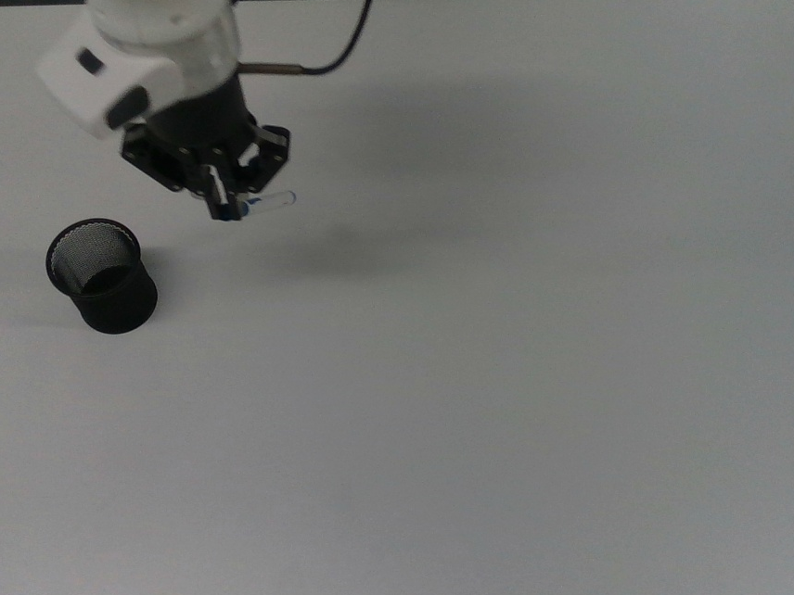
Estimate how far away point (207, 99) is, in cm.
55.6
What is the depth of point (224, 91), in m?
0.562
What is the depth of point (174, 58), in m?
0.507
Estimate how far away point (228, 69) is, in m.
0.544
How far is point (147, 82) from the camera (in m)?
0.511
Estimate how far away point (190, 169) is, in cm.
64.3
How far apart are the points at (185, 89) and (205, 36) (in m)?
0.040
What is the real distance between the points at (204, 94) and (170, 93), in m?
0.034
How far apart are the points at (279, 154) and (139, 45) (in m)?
0.155
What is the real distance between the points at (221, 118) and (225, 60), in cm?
5.0
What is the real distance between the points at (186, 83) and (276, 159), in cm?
12.1
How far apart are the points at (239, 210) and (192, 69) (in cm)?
19.9
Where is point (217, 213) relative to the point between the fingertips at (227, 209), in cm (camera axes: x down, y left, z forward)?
0.4, 0.7, -0.8
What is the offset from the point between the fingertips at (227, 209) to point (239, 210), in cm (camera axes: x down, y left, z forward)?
0.2, -1.3, -1.2
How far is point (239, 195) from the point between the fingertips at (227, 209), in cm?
3.7
